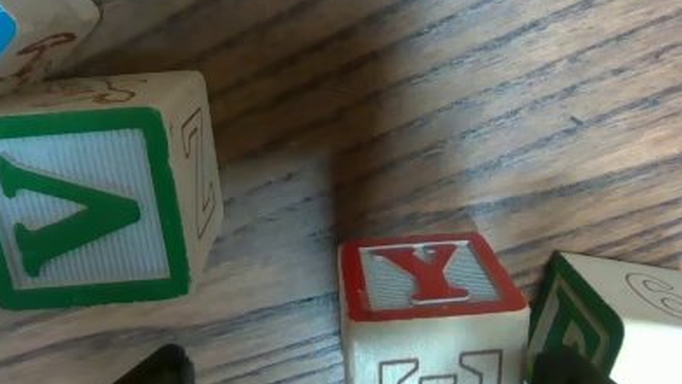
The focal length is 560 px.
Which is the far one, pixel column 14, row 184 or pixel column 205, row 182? pixel column 205, row 182
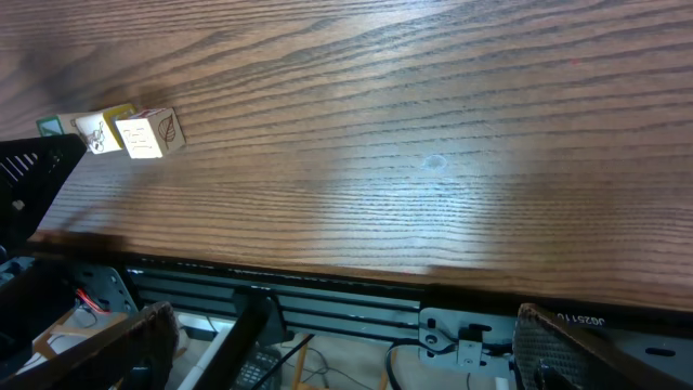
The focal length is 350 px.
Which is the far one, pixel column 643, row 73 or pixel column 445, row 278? pixel column 445, row 278
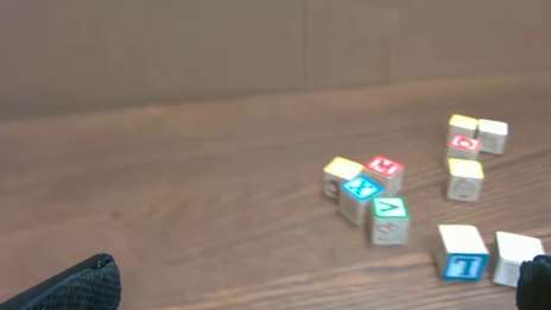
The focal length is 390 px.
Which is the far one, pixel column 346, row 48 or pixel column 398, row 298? pixel column 346, row 48
